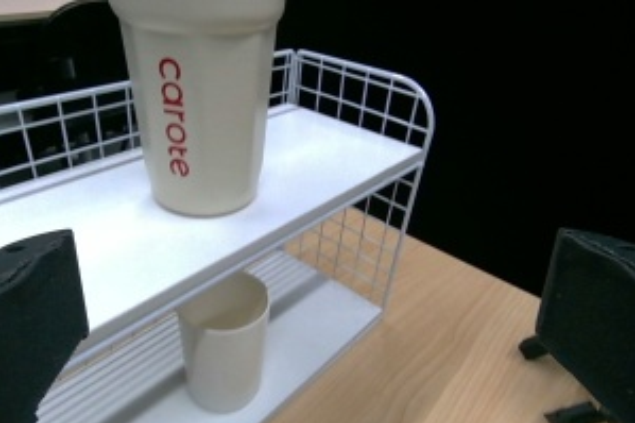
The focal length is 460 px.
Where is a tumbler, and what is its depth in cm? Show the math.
Position in the image: (226, 343)
Opposite edges: (183, 342), (264, 342)
Size in pixels = 264 - 183 = 81 px
True size ≈ 6.1 cm
Distance from the camera = focal length · true size / size in pixels = 460 · 6.1 / 81 = 34.6 cm
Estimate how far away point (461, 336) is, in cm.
50.0
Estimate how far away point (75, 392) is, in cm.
39.4
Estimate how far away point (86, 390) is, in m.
0.396
